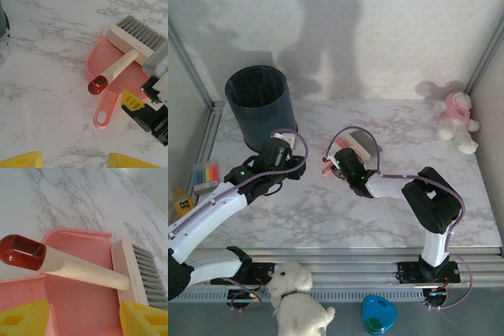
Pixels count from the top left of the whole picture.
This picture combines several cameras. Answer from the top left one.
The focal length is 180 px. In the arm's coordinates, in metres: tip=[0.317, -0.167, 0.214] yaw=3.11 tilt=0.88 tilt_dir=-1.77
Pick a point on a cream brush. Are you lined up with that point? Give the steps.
Cream brush: pixel (119, 67)
Spot straight below the gripper: (52, 166)
Error right in the picture: about 0.108 m
Error up in the picture: about 0.167 m
Picture right, in the arm's axes = (cos(yaw), sin(yaw)) = (cos(3.11), sin(3.11)) = (-1.000, 0.032)
Picture up, in the arm's axes = (-sin(yaw), cos(yaw)) = (-0.032, -1.000)
Move = error right * picture right + error up * picture up = 0.108 * (-1.000, 0.032) + 0.167 * (-0.032, -1.000) = (-0.113, -0.164) m
Target = tip + move = (0.317, -0.167) + (-0.113, -0.164) = (0.204, -0.331) m
Distance to move = sqrt((-0.113)^2 + (-0.164)^2) = 0.199 m
Lined up (within 0.02 m)? 0.199 >= 0.02, so no
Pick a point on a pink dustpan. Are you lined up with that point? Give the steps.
Pink dustpan: pixel (98, 59)
Spot straight below the gripper: (52, 166)
Error right in the picture: about 0.084 m
Error up in the picture: about 0.211 m
Picture right, in the arm's axes = (cos(yaw), sin(yaw)) = (cos(3.11), sin(3.11)) = (-1.000, 0.032)
Picture up, in the arm's axes = (-sin(yaw), cos(yaw)) = (-0.032, -1.000)
Move = error right * picture right + error up * picture up = 0.084 * (-1.000, 0.032) + 0.211 * (-0.032, -1.000) = (-0.091, -0.208) m
Target = tip + move = (0.317, -0.167) + (-0.091, -0.208) = (0.226, -0.375) m
Distance to move = sqrt((-0.091)^2 + (-0.208)^2) = 0.227 m
Lined up (within 0.02 m)? 0.227 >= 0.02, so no
